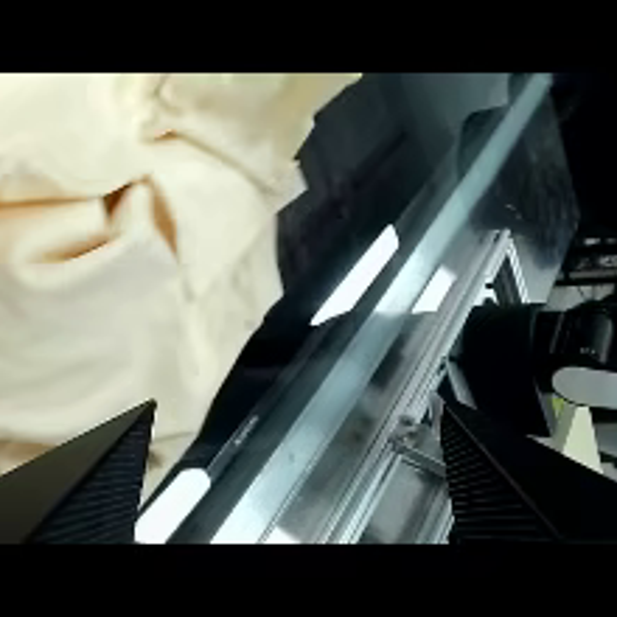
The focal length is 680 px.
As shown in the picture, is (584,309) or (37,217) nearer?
(37,217)

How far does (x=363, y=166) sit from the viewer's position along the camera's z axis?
61.5 cm

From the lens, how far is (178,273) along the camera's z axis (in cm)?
40.9

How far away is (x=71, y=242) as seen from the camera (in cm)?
34.9

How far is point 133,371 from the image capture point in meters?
0.380

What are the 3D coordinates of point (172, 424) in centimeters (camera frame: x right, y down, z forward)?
(-8.1, 6.9, 39.7)

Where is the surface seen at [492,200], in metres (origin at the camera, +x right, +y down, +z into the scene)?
(0.231, -0.136, 0.856)

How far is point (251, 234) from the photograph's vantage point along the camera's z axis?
47.4cm

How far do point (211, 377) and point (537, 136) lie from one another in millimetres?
771

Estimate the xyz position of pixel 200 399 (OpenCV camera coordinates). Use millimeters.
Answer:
(-67, 57, 418)

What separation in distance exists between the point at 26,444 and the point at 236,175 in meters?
0.224

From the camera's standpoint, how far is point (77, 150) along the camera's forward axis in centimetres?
35.7

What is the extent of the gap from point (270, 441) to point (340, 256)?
177mm

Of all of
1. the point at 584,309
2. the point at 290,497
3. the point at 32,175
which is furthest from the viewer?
the point at 584,309

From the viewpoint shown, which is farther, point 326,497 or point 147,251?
point 326,497

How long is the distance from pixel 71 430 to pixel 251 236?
18.9cm

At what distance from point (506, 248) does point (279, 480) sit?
1.606 ft

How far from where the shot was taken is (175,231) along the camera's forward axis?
40.7 cm

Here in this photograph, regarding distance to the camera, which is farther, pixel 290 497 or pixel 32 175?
pixel 290 497

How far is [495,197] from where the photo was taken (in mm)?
863

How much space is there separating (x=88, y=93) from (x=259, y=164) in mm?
146

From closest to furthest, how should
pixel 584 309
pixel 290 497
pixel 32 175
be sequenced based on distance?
pixel 32 175
pixel 290 497
pixel 584 309

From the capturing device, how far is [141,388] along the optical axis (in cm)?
38.5
